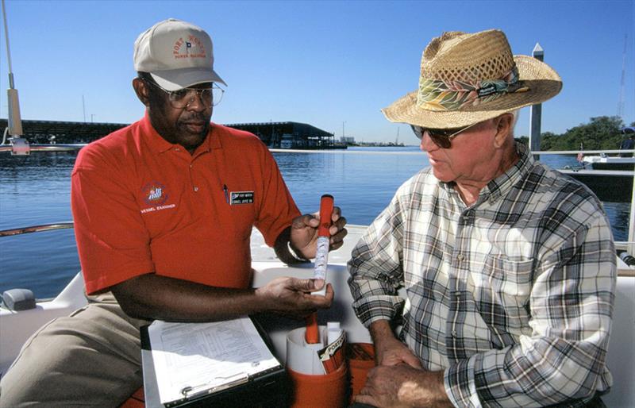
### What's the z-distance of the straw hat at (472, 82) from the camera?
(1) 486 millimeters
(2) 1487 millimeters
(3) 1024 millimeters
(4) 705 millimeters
(3)

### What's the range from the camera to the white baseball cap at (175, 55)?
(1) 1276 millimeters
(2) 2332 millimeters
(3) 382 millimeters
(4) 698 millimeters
(1)

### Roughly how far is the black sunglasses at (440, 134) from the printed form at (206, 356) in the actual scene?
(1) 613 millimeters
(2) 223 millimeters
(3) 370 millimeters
(1)

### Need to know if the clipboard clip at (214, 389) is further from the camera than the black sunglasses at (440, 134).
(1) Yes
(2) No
(2)

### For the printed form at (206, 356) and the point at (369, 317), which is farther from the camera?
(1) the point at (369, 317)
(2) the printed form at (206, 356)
(1)

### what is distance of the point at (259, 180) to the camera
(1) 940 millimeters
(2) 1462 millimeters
(2)

